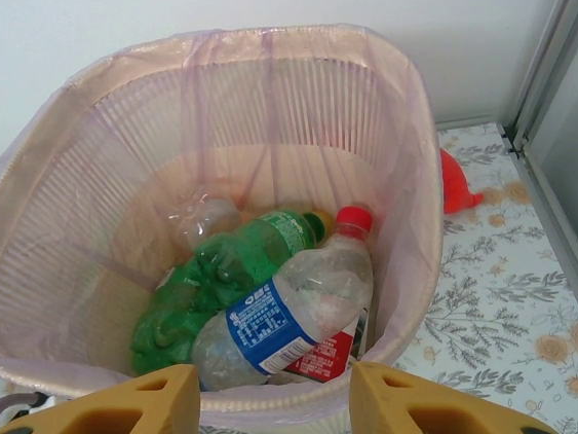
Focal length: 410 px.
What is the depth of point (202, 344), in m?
0.285
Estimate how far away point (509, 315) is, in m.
0.436
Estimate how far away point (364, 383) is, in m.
0.081
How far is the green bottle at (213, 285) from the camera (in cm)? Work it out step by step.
Real size ≈ 18.5 cm
Edges: (133, 361), (294, 211)
Size in the image = √((294 - 133)² + (361 - 211)²) = 220 px
Depth = focal length × real size / size in the image = 410 × 18.5 / 220 = 34.5 cm
